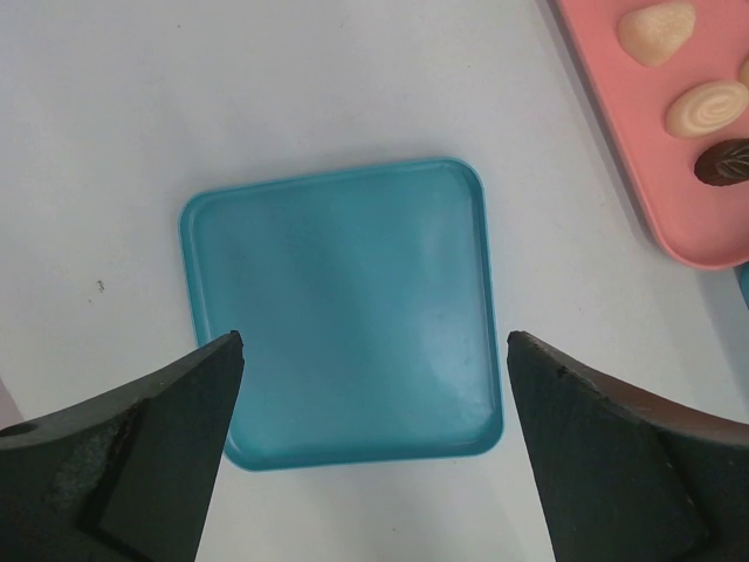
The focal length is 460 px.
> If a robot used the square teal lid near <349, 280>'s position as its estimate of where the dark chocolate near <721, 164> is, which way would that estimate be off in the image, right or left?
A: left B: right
A
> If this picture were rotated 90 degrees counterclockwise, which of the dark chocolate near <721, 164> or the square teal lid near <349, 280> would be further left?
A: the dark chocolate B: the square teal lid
A
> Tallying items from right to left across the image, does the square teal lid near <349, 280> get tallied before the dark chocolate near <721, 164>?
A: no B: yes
A
